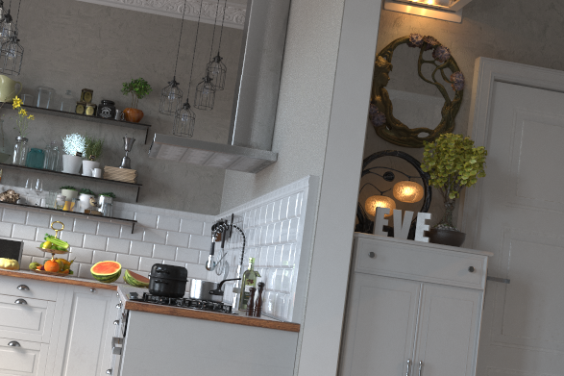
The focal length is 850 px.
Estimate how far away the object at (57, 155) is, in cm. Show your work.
Edges: (58, 139), (56, 171)
Physical size ≈ 26.1 cm
Size in pixels = √((58 − 56)² + (171 − 139)²) = 32 px
Depth = focal length × physical size / size in pixels = 850 × 26.1 / 32 = 693.3 cm
